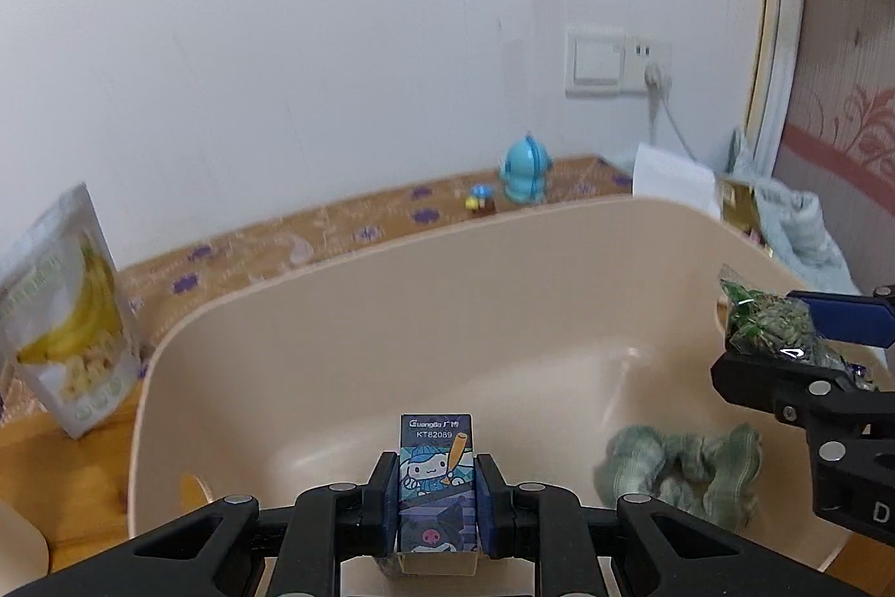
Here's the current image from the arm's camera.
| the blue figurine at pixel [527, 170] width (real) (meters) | 0.048 |
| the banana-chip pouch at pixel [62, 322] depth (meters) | 0.259 |
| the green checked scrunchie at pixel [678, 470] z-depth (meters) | 0.235 |
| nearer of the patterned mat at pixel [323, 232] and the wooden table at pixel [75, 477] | wooden table |
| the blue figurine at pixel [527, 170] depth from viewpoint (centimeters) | 46.2 |
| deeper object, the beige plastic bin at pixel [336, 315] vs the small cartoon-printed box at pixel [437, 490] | beige plastic bin |
